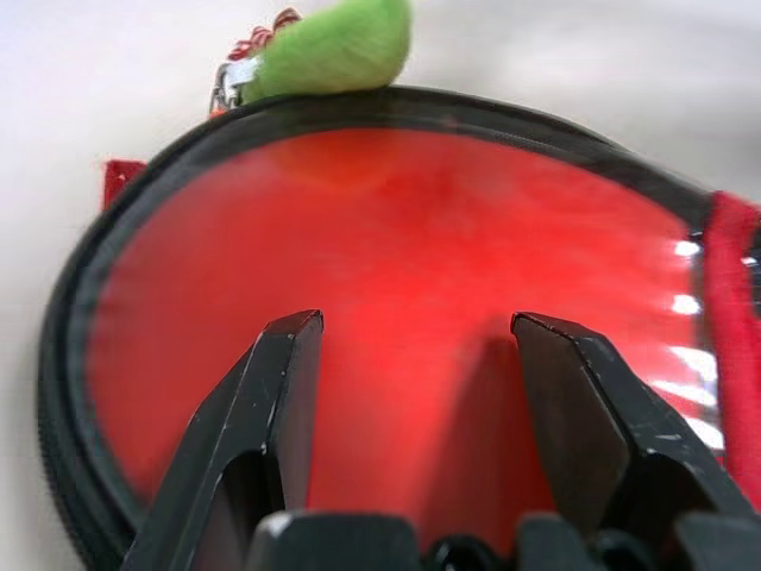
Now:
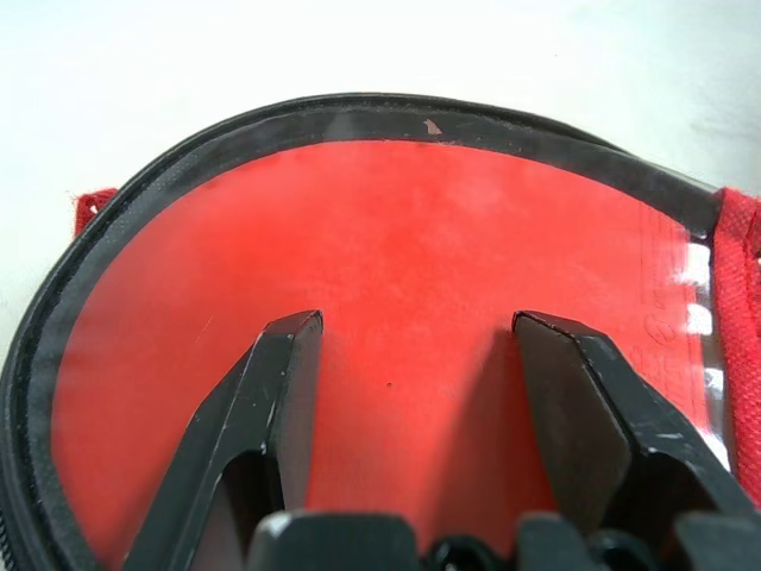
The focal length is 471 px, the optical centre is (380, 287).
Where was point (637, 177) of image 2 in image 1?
[638, 175]
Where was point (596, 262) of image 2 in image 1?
[597, 248]
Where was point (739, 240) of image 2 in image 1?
[730, 239]
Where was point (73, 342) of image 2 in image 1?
[107, 291]
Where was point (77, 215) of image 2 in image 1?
[106, 181]
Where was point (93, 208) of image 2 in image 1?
[121, 176]
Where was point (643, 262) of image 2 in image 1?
[641, 250]
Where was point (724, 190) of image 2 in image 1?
[719, 193]
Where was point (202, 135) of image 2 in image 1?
[232, 114]
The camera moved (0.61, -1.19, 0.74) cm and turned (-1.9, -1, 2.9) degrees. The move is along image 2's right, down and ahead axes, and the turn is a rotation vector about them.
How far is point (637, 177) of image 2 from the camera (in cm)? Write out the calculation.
In image 1: (638, 175)
Lens distortion: small
Without the rotation = (638, 175) rotated by (1.9, 1, -2.9) degrees = (645, 144)
Disparity in y = 144 − 177 = -33 px
Pixels from centre = 144 − 287 = -143 px
Depth = (focal length × move down − pixels from centre × move ahead) / disparity = (471 × (-1.19) − (-143) × 0.74) / (-33) = (-560.49 − (-105.82)) / (-33) = -454.67 / (-33) = 13.8 cm
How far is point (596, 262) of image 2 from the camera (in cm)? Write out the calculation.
In image 1: (597, 248)
Lens distortion: small
Without the rotation = (597, 248) rotated by (1.9, 1, -2.9) degrees = (605, 221)
Disparity in y = 221 − 262 = -41 px
Pixels from centre = 221 − 287 = -66 px
Depth = (focal length × move down − pixels from centre × move ahead) / disparity = (471 × (-1.19) − (-66) × 0.74) / (-41) = (-560.49 − (-48.84)) / (-41) = -511.65 / (-41) = 12.5 cm
